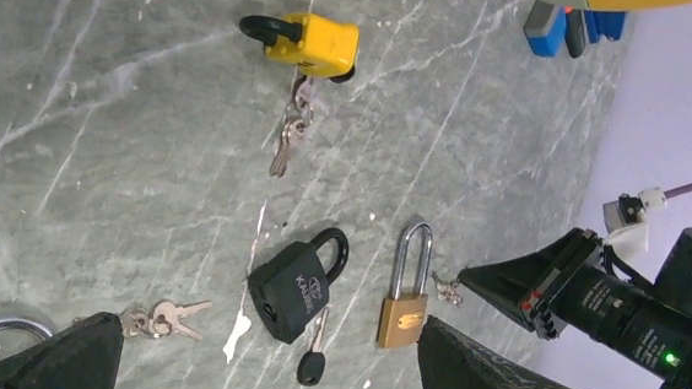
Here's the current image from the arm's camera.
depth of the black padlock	355 mm
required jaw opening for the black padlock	52 mm
